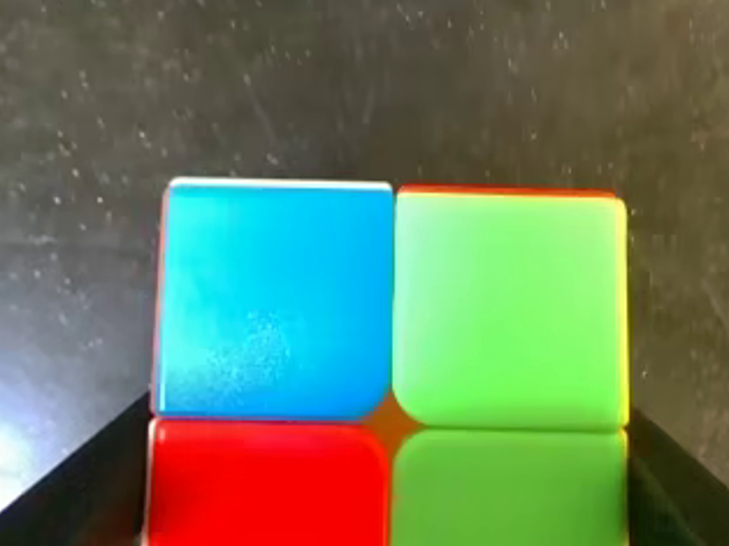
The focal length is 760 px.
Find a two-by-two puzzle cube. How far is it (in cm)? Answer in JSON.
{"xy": [388, 324], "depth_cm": 7.8}
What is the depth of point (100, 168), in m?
0.153
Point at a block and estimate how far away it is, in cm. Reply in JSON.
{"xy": [277, 247], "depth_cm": 7.9}
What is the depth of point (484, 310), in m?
0.079
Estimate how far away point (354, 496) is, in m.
0.075
